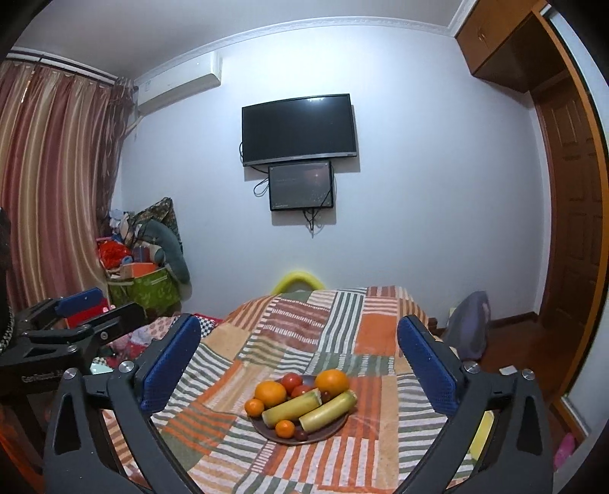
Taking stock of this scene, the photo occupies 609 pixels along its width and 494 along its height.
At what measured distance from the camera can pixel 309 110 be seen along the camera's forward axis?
1.290 m

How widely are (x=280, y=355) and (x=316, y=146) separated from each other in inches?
46.68

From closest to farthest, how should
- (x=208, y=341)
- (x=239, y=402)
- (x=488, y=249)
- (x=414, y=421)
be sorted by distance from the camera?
(x=414, y=421) < (x=239, y=402) < (x=208, y=341) < (x=488, y=249)

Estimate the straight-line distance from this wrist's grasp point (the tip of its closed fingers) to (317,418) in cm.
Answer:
32.3

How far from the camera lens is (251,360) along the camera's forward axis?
1.869ft

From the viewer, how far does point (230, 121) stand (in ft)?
4.786

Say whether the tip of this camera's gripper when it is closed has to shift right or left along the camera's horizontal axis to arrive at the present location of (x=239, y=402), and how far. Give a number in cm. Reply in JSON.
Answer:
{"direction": "left", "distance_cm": 11.9}

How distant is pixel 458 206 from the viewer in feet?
4.197

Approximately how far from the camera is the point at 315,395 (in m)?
0.361

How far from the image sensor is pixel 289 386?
0.427m

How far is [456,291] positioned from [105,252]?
2588 millimetres

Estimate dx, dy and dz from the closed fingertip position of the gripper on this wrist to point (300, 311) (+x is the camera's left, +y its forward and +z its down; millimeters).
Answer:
(-10, 618, 154)

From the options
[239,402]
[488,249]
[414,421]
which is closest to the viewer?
[414,421]

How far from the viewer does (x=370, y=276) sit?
1473mm

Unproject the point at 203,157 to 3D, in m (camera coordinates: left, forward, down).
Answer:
(0.693, 1.538, -0.699)

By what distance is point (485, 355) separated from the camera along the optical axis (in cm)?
108.7

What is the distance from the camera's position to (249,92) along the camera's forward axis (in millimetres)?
1395

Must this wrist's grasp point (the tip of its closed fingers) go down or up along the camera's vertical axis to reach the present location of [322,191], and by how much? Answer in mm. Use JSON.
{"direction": "up", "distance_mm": 396}

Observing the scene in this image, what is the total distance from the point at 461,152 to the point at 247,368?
67.23 inches

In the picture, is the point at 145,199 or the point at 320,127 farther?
the point at 145,199

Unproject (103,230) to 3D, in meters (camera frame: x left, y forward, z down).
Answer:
(1.695, 1.538, -0.186)

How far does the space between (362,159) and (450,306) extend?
3.908ft

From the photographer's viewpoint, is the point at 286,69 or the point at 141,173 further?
the point at 141,173

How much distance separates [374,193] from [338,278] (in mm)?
590

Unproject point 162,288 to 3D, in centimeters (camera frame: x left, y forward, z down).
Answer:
(98.6, 151.5, 27.1)

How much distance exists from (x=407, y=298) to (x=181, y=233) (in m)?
1.603
